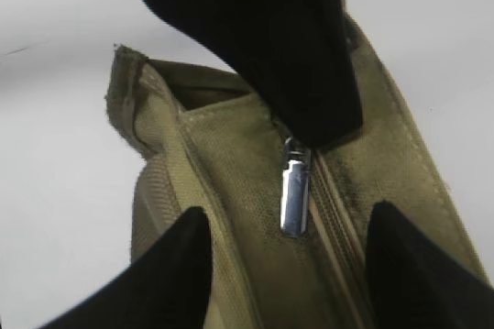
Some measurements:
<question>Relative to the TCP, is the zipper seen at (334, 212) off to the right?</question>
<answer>Yep</answer>
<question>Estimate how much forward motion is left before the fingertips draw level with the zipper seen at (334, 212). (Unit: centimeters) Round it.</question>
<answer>2</answer>
